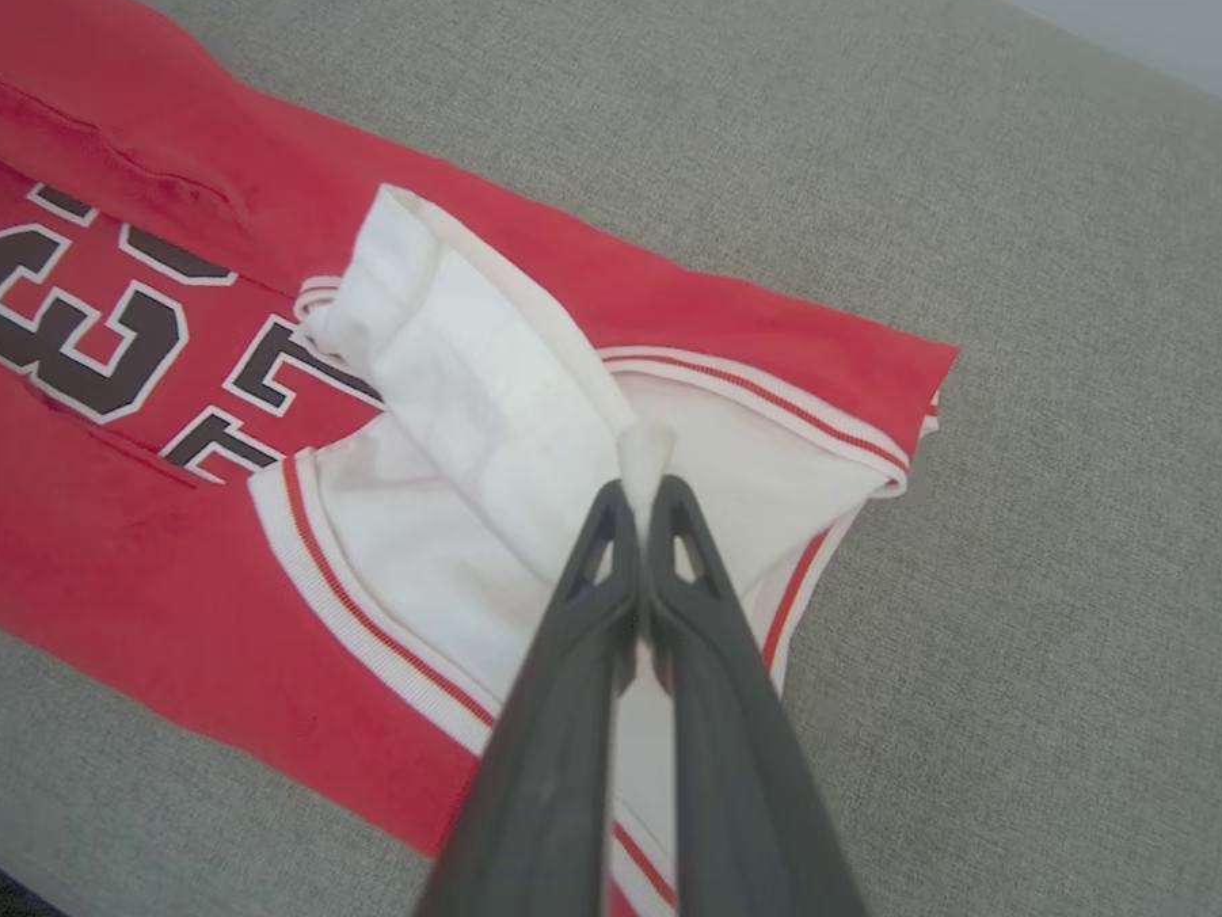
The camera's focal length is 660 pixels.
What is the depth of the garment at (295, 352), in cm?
20.0
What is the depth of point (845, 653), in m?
0.19
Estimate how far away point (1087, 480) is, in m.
0.21
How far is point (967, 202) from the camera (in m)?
0.25
